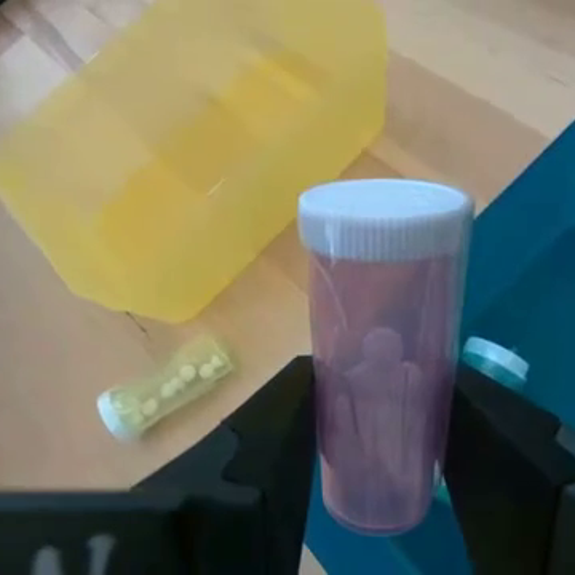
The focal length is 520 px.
> I need to line up with the pink translucent medicine bottle at [384, 344]. How far sideways (millimeters)?
left by 3 millimeters
> Left or right: which way must the jaws travel to line up with the pale teal cap at [497, 360]?
right
> Distance the end effector must still advance to draw level with the pale teal cap at [497, 360] (millimeters)?
89 millimeters
> My hand camera: how far up or down to the pink translucent medicine bottle at [384, 344] from my aim (millimeters)?
up by 18 millimeters
